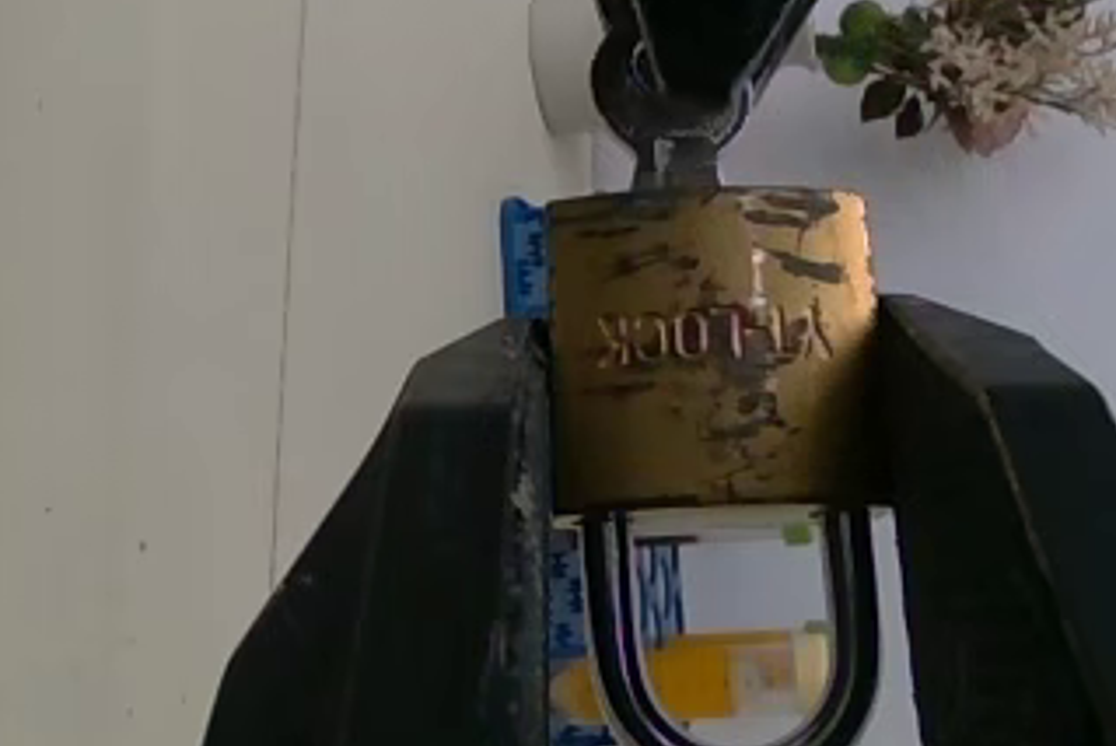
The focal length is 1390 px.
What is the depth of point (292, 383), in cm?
33.6
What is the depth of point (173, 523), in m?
0.267
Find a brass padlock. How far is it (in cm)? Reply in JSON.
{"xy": [711, 313], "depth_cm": 9.7}
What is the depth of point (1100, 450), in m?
0.076
